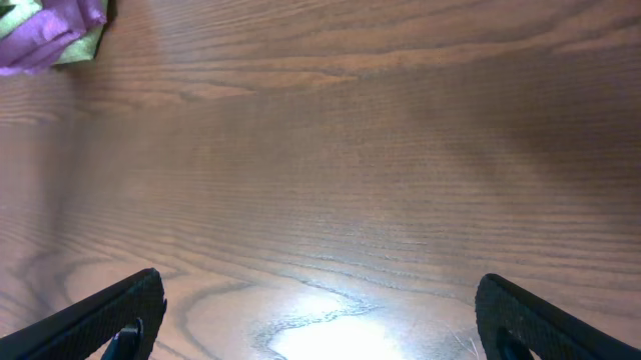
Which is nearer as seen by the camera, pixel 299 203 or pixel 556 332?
pixel 556 332

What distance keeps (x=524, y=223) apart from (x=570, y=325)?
0.540 feet

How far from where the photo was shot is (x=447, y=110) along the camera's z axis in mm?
239

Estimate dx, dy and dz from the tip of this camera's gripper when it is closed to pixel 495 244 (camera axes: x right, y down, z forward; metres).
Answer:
(0.116, 0.008, 0.116)

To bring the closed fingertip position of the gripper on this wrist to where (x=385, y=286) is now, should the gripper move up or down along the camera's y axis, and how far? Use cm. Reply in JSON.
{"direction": "down", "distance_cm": 4.4}

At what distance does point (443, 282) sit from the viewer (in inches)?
8.67

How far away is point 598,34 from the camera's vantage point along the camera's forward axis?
0.678 ft

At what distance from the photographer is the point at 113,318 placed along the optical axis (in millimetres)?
73

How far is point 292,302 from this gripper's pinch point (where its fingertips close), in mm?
183

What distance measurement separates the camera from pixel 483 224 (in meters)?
0.216

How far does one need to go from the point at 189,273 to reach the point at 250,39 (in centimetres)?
24.4

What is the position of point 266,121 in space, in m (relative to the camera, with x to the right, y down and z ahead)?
(-0.048, -0.054, 0.307)

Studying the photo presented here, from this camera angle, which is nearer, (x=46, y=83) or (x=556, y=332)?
(x=556, y=332)

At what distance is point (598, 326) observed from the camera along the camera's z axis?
0.600 feet

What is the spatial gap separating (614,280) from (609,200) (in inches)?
1.80

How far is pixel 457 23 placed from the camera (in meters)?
0.246

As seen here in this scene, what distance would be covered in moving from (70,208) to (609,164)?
21.59 inches

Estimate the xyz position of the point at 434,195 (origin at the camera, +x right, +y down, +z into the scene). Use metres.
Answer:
(0.084, 0.012, 0.232)

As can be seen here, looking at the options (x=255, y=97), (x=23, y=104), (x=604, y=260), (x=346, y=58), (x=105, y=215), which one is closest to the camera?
(x=604, y=260)

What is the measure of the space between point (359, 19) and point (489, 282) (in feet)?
0.845

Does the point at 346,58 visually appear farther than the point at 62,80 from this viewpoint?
No

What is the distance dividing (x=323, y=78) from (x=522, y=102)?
0.156 meters

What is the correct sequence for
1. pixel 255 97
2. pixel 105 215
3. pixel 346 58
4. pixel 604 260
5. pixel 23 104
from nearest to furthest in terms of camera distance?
pixel 604 260, pixel 346 58, pixel 255 97, pixel 105 215, pixel 23 104

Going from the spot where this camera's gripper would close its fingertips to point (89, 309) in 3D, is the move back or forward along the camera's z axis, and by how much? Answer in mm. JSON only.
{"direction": "back", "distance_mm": 27}

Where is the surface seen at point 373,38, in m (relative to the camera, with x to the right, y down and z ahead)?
(0.047, -0.119, 0.274)

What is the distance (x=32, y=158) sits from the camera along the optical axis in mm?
483

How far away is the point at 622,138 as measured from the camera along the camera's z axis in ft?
0.631
